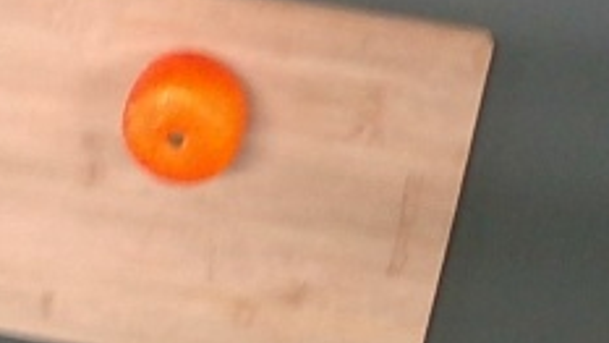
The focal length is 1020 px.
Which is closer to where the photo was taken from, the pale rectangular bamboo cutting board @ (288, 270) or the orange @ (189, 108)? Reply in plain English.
The orange is the nearer one.

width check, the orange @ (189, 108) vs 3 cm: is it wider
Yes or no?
Yes.

